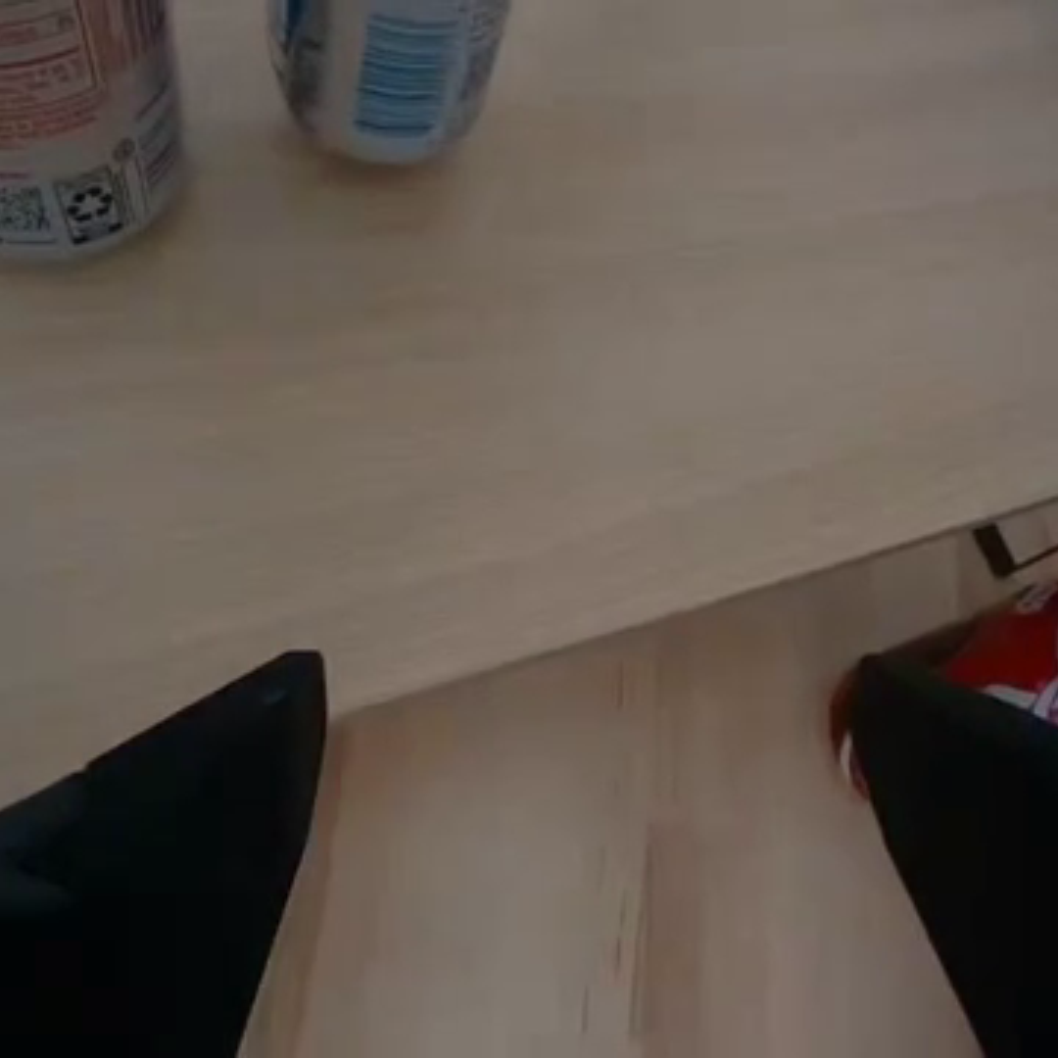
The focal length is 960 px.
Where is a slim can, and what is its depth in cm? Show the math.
Position in the image: (383, 60)
Edges: (280, 82), (486, 82)
Apparent size = 486 − 280 = 206 px
True size ≈ 4.6 cm
Distance = focal length × true size ÷ apparent size = 960 × 4.6 ÷ 206 = 21.4 cm
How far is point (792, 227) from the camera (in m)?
0.262
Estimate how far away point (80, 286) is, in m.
0.211
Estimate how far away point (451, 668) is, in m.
0.198
